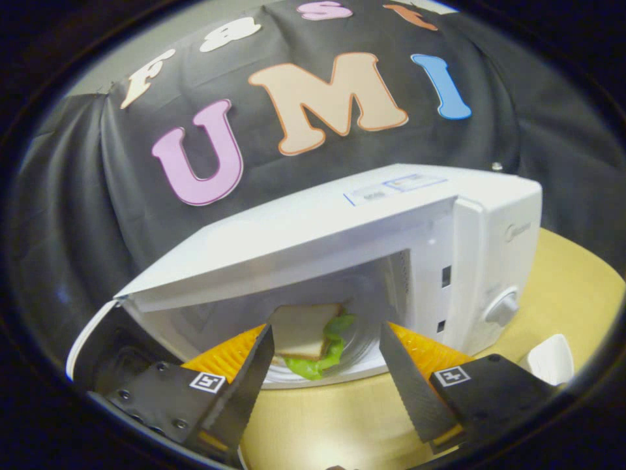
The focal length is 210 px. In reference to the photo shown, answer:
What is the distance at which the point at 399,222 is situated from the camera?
13.1cm

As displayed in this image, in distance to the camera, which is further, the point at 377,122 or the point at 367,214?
the point at 377,122

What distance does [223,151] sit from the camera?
49.1cm

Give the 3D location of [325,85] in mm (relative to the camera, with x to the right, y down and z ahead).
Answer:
(25, -440, 408)

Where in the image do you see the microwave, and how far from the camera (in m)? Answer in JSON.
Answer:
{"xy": [361, 261], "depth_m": 0.140}

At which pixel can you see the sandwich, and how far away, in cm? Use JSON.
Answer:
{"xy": [308, 339], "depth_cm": 23.8}

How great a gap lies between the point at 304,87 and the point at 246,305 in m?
0.603

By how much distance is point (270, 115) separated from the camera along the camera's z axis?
17.70 inches

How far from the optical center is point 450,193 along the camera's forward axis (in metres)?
0.131

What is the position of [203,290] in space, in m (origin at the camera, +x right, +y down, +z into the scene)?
(-0.091, 0.051, 0.148)

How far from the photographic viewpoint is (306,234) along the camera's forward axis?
147 millimetres

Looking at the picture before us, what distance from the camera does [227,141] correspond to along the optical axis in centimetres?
48.0

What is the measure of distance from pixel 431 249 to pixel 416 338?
7.4cm

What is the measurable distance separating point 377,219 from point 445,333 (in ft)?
0.573

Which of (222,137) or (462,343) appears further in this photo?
(222,137)

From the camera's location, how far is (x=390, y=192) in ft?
0.605

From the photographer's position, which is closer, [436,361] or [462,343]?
[436,361]

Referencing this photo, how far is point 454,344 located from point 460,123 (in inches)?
26.69

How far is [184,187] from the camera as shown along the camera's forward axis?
0.532 meters
